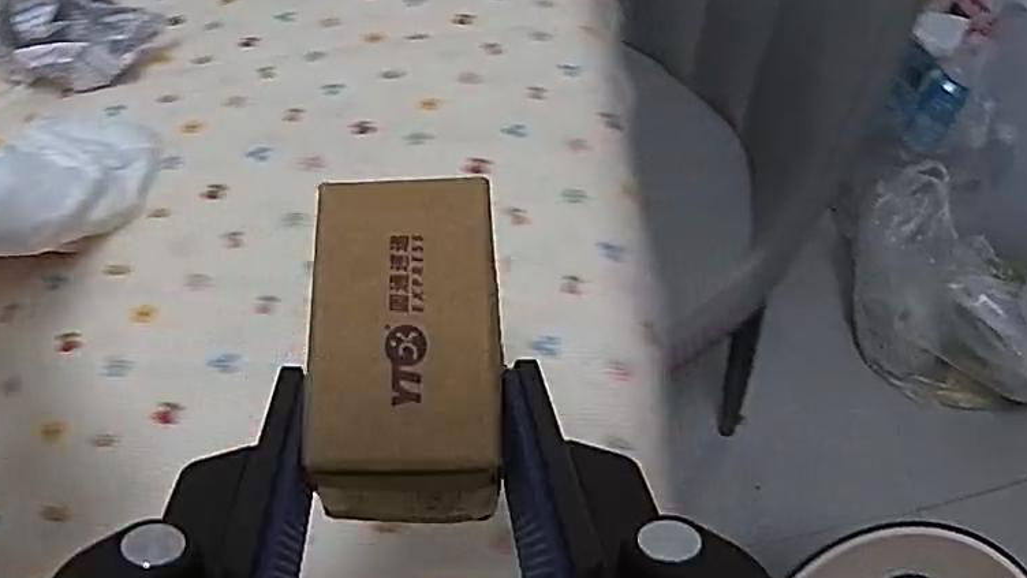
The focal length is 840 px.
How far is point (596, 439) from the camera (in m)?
0.201
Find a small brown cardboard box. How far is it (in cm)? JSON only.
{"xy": [404, 297], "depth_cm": 11.4}
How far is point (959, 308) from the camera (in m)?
0.821
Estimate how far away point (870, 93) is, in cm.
48.4
